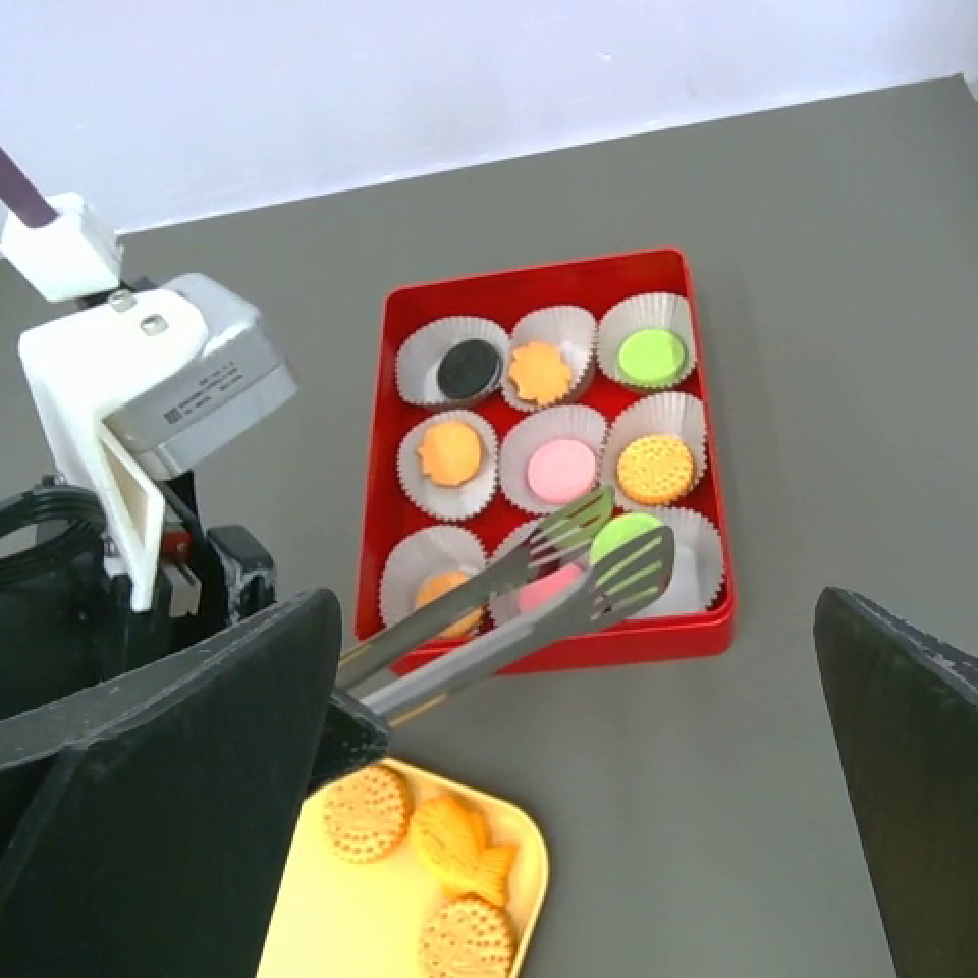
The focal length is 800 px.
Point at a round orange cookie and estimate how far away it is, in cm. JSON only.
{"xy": [657, 467], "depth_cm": 48.6}
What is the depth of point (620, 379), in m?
0.522
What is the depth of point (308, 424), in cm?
56.3
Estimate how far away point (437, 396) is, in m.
0.538
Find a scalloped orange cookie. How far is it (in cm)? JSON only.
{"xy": [371, 803], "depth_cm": 42.2}
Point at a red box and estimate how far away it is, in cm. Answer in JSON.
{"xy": [598, 284], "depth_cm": 53.4}
